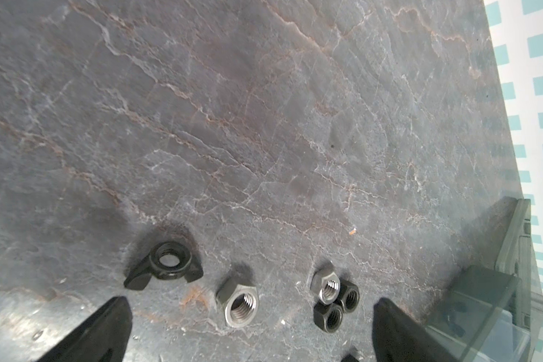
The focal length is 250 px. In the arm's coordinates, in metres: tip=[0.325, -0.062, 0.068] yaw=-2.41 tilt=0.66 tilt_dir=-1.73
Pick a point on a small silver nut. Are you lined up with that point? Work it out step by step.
Small silver nut: at (237, 295)
Where the gripper would land if lowered vertically: (201, 265)
Offset right in the image ≈ 0.019 m
Offset up in the image ≈ -0.019 m
Image right, in the arm's axes = (cos(yaw), sin(yaw)) = (cos(-2.41), sin(-2.41)) = (-0.744, -0.668)
Image up, in the arm's axes = (-sin(yaw), cos(yaw)) = (0.668, -0.744)
Move = offset right · image right + offset up · image up = 0.019 · (-0.744, -0.668) + (-0.019) · (0.668, -0.744) = (-0.027, 0.001) m
Goal = tip + move = (0.325, -0.062) + (-0.027, 0.001) = (0.298, -0.061) m
Distance to move = √((-0.027)² + 0.001²) = 0.027 m
Lined up (within 0.02 m)? 0.027 ≥ 0.02, so no
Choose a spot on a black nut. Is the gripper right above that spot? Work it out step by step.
Black nut: at (328, 315)
Where the gripper would land if lowered vertically: (201, 265)
Offset right in the image ≈ 0.097 m
Offset up in the image ≈ -0.056 m
Image right, in the arm's axes = (cos(yaw), sin(yaw)) = (cos(-2.41), sin(-2.41)) = (-0.744, -0.668)
Image up, in the arm's axes = (-sin(yaw), cos(yaw)) = (0.668, -0.744)
Move = offset right · image right + offset up · image up = 0.097 · (-0.744, -0.668) + (-0.056) · (0.668, -0.744) = (-0.110, -0.023) m
Goal = tip + move = (0.325, -0.062) + (-0.110, -0.023) = (0.215, -0.085) m
Distance to move = √((-0.110)² + (-0.023)²) = 0.112 m
Lined up (within 0.02 m)? 0.112 ≥ 0.02, so no
